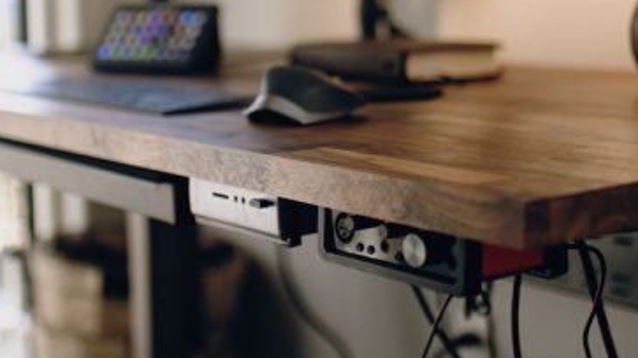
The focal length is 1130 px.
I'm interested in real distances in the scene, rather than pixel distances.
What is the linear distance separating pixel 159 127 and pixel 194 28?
1.87 ft

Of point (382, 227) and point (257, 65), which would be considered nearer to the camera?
point (382, 227)

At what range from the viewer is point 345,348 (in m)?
2.10

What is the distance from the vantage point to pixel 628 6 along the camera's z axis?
5.09 ft

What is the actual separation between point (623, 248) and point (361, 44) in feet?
1.37

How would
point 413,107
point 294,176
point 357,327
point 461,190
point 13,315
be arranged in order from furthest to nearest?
point 13,315 > point 357,327 > point 413,107 > point 294,176 > point 461,190

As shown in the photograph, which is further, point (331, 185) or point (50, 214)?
point (50, 214)

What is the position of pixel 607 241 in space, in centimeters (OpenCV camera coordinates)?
(36, 8, 146)

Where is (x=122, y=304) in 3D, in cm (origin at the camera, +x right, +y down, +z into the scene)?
(-37, 24, 213)

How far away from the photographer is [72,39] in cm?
247

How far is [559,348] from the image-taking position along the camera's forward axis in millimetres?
1640

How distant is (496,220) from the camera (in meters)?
0.66

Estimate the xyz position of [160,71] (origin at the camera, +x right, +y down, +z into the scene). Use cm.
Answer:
(-22, -15, 156)

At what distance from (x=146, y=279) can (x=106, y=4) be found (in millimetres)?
823

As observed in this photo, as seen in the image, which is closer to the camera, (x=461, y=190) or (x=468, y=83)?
(x=461, y=190)

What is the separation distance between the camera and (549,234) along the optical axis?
2.16 feet

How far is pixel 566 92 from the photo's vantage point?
50.4 inches

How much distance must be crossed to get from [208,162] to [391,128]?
17cm

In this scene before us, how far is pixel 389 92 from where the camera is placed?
4.09 feet

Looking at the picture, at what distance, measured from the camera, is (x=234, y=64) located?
1661mm

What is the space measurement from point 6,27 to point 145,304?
82 centimetres

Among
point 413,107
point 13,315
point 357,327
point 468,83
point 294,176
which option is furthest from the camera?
point 13,315

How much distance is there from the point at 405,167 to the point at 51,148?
1.98 ft
